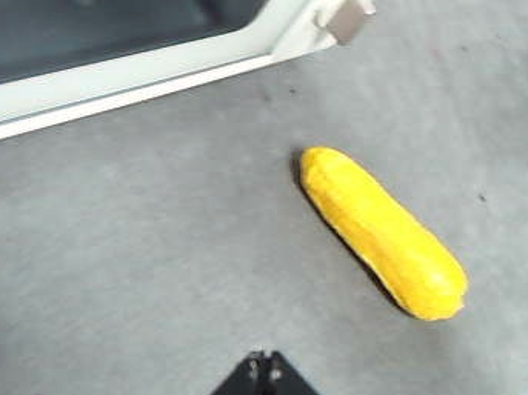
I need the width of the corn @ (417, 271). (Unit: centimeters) Around 4.0 cm across.
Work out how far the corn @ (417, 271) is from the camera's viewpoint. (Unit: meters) Its depth is about 0.415 m.
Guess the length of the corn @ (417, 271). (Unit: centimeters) Approximately 13.3 cm.
